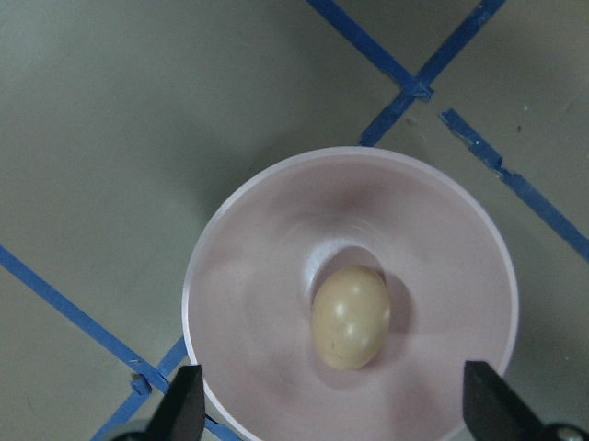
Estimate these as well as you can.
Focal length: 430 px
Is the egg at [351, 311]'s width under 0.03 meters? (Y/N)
N

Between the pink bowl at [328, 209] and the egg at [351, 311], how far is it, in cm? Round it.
It's about 6 centimeters.

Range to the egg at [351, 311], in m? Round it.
Depth: 0.22 meters.

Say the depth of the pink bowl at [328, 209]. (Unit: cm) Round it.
Looks like 24 centimeters.

